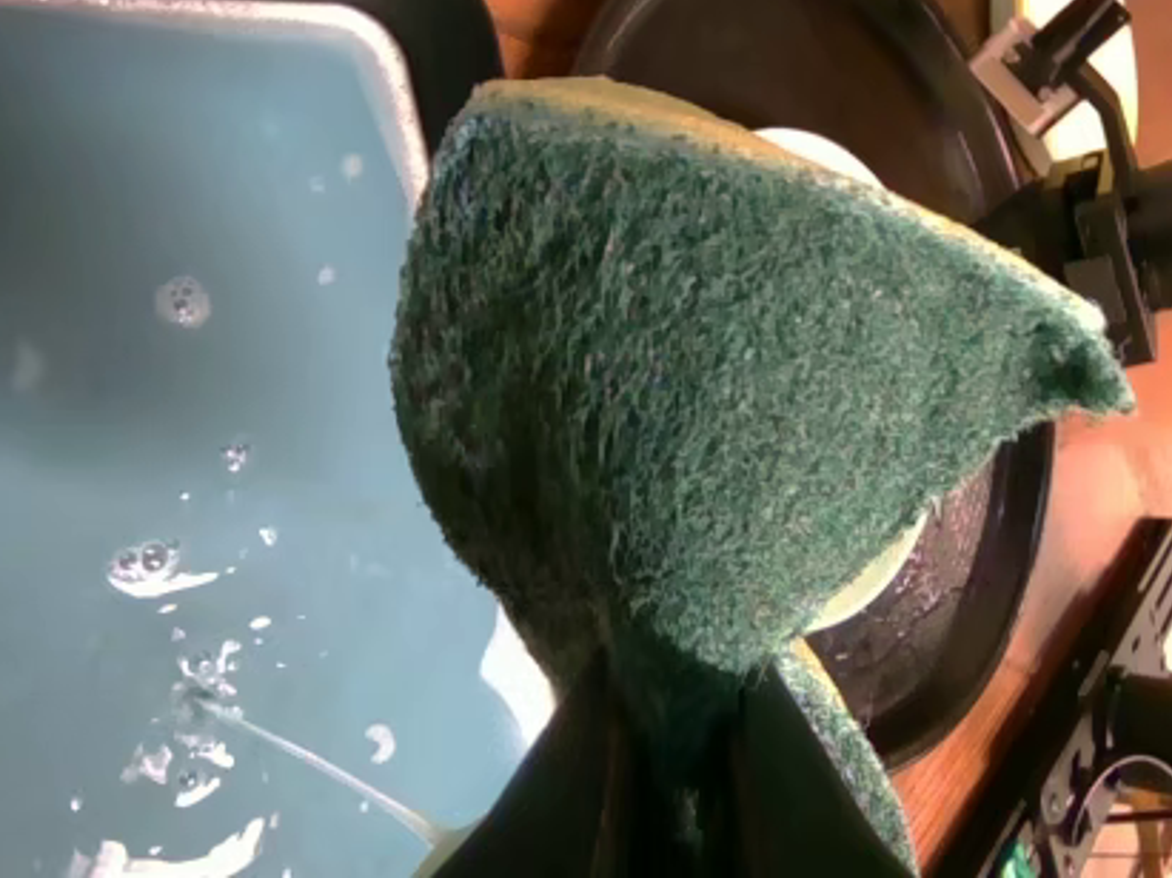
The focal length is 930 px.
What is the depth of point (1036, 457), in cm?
49.1
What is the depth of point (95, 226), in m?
0.20
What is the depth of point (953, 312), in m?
0.08
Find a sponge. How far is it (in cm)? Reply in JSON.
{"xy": [700, 394], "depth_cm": 8.2}
